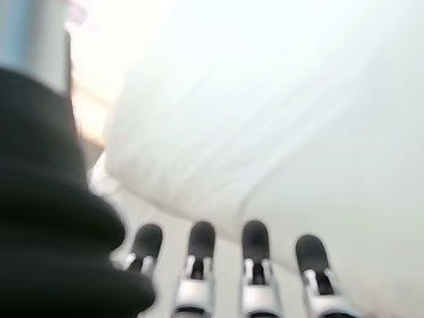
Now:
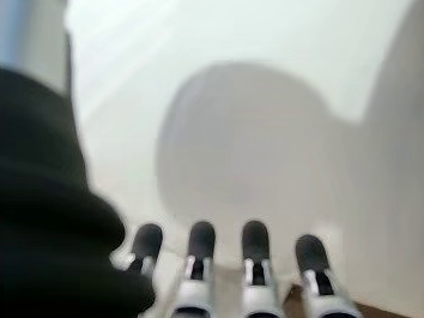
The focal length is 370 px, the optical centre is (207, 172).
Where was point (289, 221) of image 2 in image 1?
out of view
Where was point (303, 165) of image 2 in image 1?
out of view
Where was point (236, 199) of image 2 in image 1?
out of view
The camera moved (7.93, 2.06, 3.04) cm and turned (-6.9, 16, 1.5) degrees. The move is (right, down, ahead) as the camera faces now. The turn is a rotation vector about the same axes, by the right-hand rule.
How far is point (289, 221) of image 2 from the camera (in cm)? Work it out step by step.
In image 1: out of view, so can't triangulate
Depth by eye ≈ 30.0 cm
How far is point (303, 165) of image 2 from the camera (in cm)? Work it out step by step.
In image 1: out of view, so can't triangulate
Depth by eye ≈ 29.9 cm
